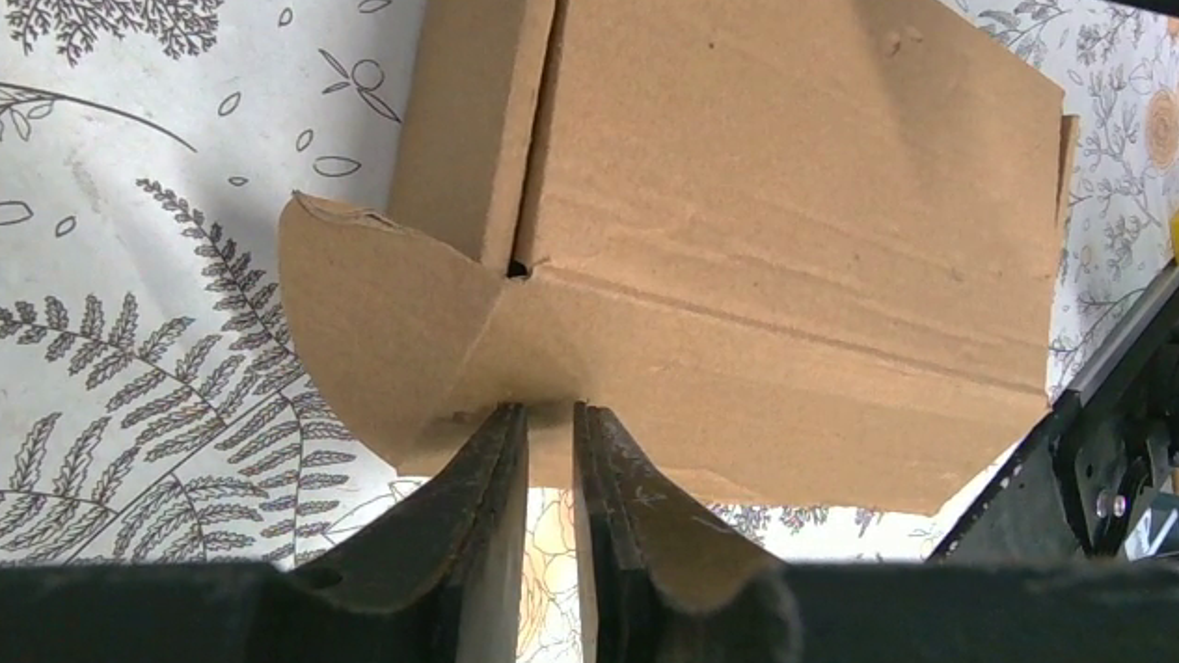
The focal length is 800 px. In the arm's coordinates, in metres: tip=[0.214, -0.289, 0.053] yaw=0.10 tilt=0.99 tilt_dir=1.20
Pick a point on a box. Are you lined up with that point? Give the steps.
Box: pixel (712, 235)
Going straight down, the gripper lands at: (549, 424)
Gap right in the image ≈ 0.027 m
Gap up in the image ≈ 0.036 m
Image right, in the arm's axes = (cos(yaw), sin(yaw)) = (cos(0.10), sin(0.10)) = (0.995, 0.100)
Image up, in the arm's axes = (-sin(yaw), cos(yaw)) = (-0.100, 0.995)
Move = gap right × image right + gap up × image up = 0.027 × (0.995, 0.100) + 0.036 × (-0.100, 0.995) = (0.023, 0.039) m
New position = tip + move = (0.214, -0.289) + (0.023, 0.039) = (0.237, -0.250) m
Length of the move = √(0.023² + 0.039²) = 0.045 m
Lined up (within 0.02 m)? 0.045 ≥ 0.02, so no
